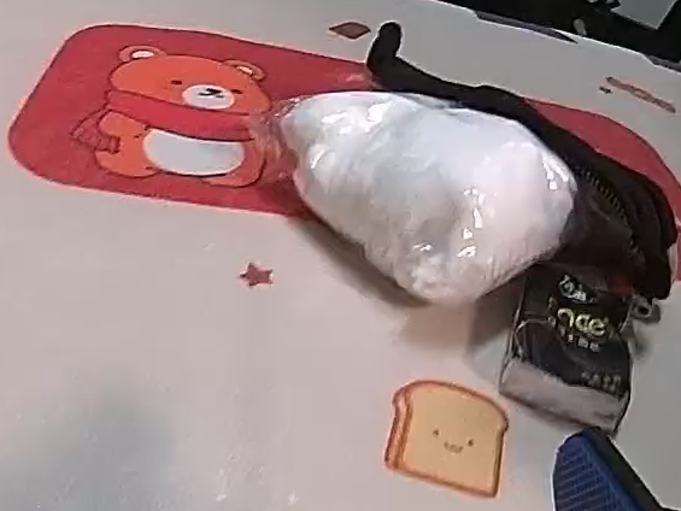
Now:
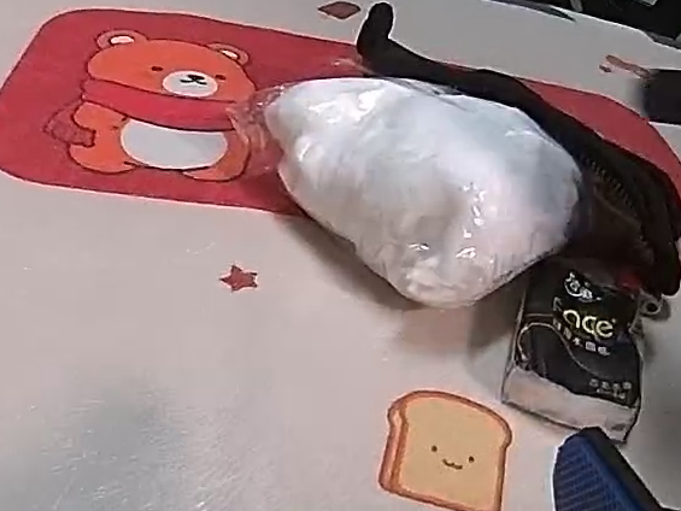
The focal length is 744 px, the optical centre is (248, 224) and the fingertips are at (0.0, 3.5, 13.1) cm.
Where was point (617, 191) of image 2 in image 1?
[611, 200]
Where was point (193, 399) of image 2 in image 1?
[209, 384]
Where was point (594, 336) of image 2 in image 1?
[587, 334]
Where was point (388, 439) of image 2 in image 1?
[393, 422]
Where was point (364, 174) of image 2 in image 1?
[372, 180]
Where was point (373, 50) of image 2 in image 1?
[382, 67]
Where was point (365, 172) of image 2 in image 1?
[373, 179]
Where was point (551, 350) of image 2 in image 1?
[546, 345]
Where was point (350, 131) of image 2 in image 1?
[359, 141]
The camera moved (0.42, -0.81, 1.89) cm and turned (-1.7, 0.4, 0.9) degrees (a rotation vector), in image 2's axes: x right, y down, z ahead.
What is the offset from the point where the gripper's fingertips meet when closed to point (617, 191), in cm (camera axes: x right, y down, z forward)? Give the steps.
In image 1: (611, 200)
Lens distortion: significant, but it mostly cancels in the depth
Without the rotation = (611, 200) rotated by (1.7, -0.4, -0.9) degrees = (605, 172)
Shift in y = 172 - 191 = -19 px
Pixels from centre = 172 - 224 = -52 px
Depth = (focal length * move down - pixels from centre * move ahead) / shift = (744 * (-0.81) - (-52) * 1.89) / (-19) = (-602.64 - (-98.28)) / (-19) = -504.36 / (-19) = 26.5 cm
Right of the camera ~ 14.4 cm
Down from the camera ~ -1.3 cm
From the fingertips = (right, down, depth) - fingertips = (14.4, -1.3, 26.5) - (0.0, 3.5, 13.1) = (14.4, -4.8, 13.4) cm
Between the fingers? no
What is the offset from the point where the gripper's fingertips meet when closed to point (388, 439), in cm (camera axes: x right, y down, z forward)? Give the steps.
In image 1: (393, 422)
Lens distortion: small
Without the rotation = (393, 422) rotated by (1.7, -0.4, -0.9) degrees = (389, 396)
Shift in y = 396 - 439 = -43 px
Pixels from centre = 396 - 224 = 172 px
Depth = (focal length * move down - pixels from centre * move ahead) / shift = (744 * (-0.81) - 172 * 1.89) / (-43) = (-602.64 - 325.08) / (-43) = -927.72 / (-43) = 21.6 cm
Right of the camera ~ 4.3 cm
Down from the camera ~ 6.5 cm
From the fingertips = (right, down, depth) - fingertips = (4.3, 6.5, 21.6) - (0.0, 3.5, 13.1) = (4.3, 3.0, 8.5) cm
Between the fingers? no
